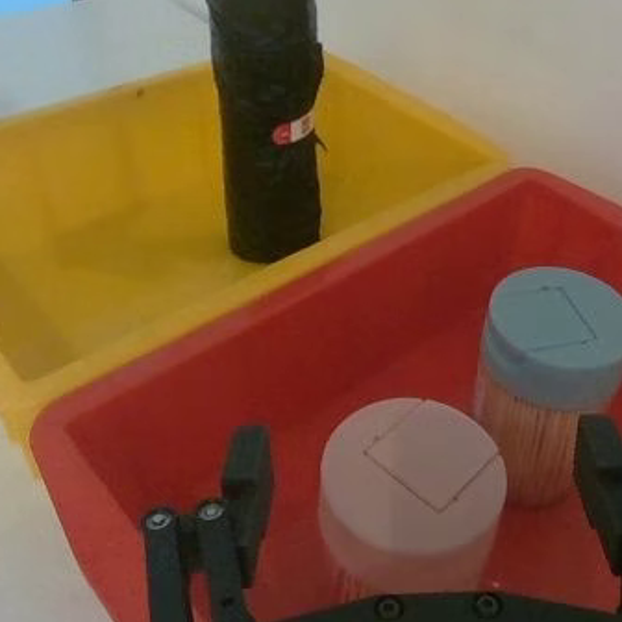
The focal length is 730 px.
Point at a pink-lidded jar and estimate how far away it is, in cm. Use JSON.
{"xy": [424, 465], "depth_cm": 19.4}
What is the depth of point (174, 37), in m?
0.595
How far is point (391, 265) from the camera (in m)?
0.291
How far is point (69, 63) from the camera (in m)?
0.549
